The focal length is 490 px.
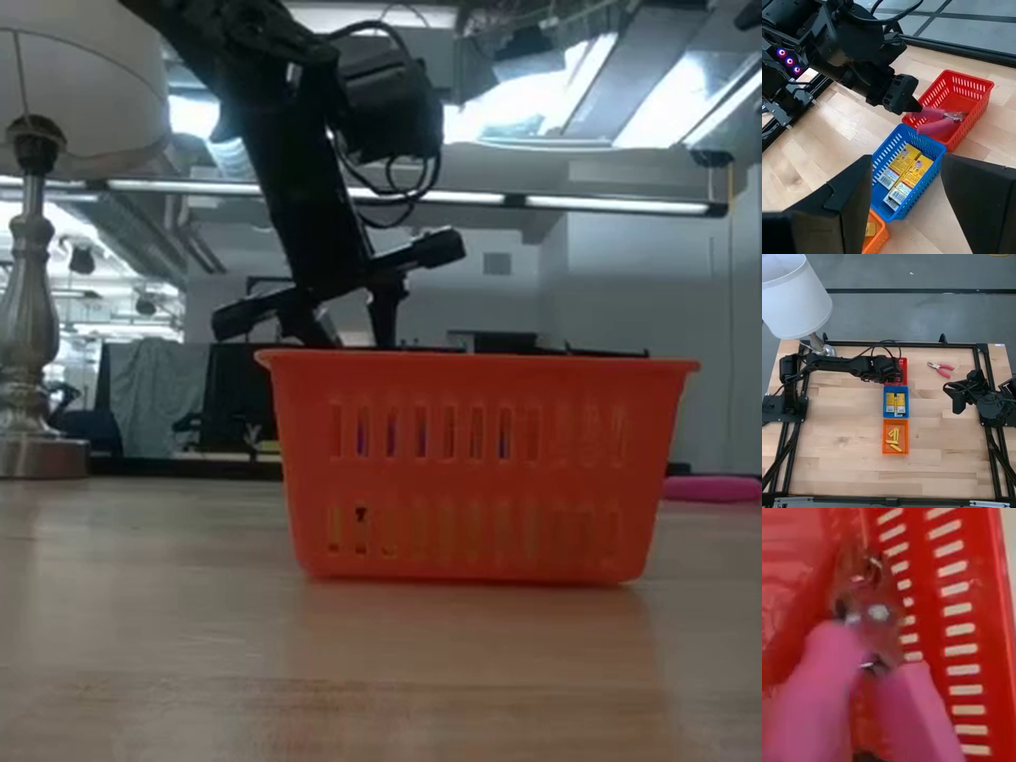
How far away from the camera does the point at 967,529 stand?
181mm

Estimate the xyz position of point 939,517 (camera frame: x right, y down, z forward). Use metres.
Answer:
(0.016, -0.041, 0.188)

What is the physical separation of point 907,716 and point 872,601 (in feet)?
0.155

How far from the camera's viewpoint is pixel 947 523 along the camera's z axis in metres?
0.187

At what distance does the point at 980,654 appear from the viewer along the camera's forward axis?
17.9 centimetres

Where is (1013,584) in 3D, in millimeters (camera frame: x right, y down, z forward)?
(56, -23, 259)

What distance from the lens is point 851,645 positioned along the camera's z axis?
0.171m

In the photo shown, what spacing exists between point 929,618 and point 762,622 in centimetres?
6.3

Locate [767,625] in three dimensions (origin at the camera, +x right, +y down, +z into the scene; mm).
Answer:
(-47, -4, 185)

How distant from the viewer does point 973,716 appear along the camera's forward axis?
0.182 m

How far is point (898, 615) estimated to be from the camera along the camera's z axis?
0.649ft

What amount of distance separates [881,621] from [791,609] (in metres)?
0.035

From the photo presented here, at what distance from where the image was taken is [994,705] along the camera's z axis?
17.6 cm

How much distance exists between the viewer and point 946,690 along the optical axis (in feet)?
0.624

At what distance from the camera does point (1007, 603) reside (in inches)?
6.88
